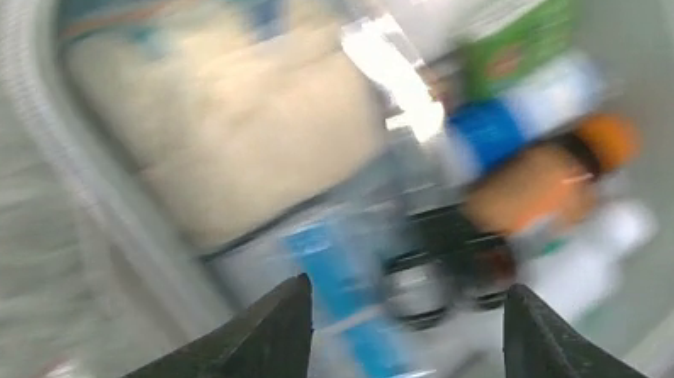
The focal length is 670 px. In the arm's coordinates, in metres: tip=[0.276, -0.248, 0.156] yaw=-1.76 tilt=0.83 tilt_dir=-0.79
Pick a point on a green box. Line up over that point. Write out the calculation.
Green box: pixel (522, 33)
Spot straight below the gripper: (257, 204)
Gap right in the image ≈ 0.113 m
Gap up in the image ≈ 0.064 m
Image right, in the arm's axes = (cos(yaw), sin(yaw)) = (cos(-1.76), sin(-1.76)) = (-0.188, -0.982)
Image up, in the arm's axes = (-sin(yaw), cos(yaw)) = (0.982, -0.188)
Move = gap right · image right + gap up · image up = 0.113 · (-0.188, -0.982) + 0.064 · (0.982, -0.188) = (0.042, -0.123) m
Target = tip + move = (0.276, -0.248) + (0.042, -0.123) = (0.318, -0.371) m
Distance to move = √(0.042² + (-0.123)²) = 0.130 m
Lined up before moving (within 0.02 m)? 0.130 ≥ 0.02, so no
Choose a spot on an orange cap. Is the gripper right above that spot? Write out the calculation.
Orange cap: pixel (608, 134)
Spot straight below the gripper: (257, 204)
Gap right in the image ≈ 0.167 m
Gap up in the image ≈ 0.019 m
Image right, in the arm's axes = (cos(yaw), sin(yaw)) = (cos(-1.76), sin(-1.76)) = (-0.188, -0.982)
Image up, in the arm's axes = (-sin(yaw), cos(yaw)) = (0.982, -0.188)
Move = gap right · image right + gap up · image up = 0.167 · (-0.188, -0.982) + 0.019 · (0.982, -0.188) = (-0.013, -0.168) m
Target = tip + move = (0.276, -0.248) + (-0.013, -0.168) = (0.263, -0.416) m
Distance to move = √((-0.013)² + (-0.168)²) = 0.169 m
Lined up (within 0.02 m)? 0.169 ≥ 0.02, so no
